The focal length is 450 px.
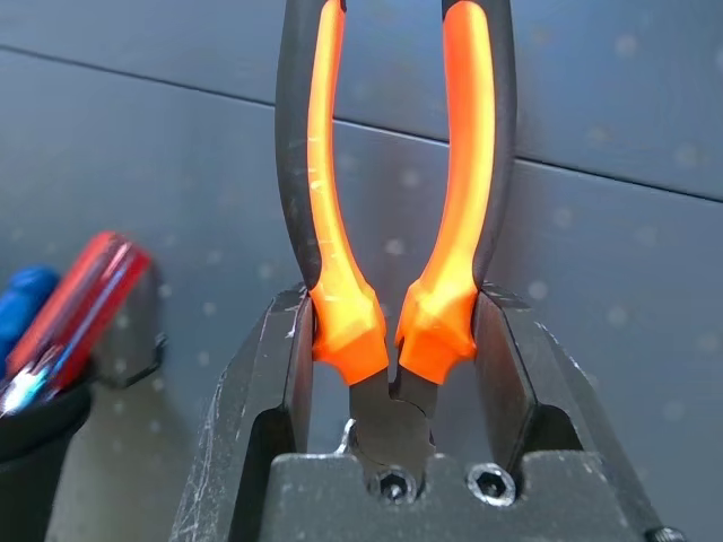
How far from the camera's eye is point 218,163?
0.604 ft

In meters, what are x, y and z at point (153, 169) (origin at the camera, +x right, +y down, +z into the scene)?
(-0.089, -0.042, 0.197)

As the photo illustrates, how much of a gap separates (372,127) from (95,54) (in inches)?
5.23

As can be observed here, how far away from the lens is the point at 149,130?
19.4cm

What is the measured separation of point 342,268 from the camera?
0.120 meters

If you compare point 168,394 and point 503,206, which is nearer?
point 503,206

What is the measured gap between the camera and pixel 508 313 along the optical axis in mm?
114

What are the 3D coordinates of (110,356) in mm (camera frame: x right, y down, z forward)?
(-115, 42, 208)

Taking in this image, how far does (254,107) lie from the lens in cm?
17.1

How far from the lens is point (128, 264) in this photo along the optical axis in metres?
0.187

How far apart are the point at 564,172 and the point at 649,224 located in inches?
1.13

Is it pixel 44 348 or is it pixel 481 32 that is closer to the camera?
pixel 481 32

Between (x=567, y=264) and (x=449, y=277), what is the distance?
0.150 feet

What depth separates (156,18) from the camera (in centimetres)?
17.9

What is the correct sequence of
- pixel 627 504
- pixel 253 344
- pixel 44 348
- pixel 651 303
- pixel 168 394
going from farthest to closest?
pixel 168 394, pixel 44 348, pixel 651 303, pixel 253 344, pixel 627 504

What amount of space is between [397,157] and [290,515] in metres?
0.119

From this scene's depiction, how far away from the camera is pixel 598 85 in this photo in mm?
135

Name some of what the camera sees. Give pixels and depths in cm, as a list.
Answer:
- pliers (456,226): 12.3 cm
- black cup (38,453): 14.9 cm
- pegboard (634,294): 13.7 cm
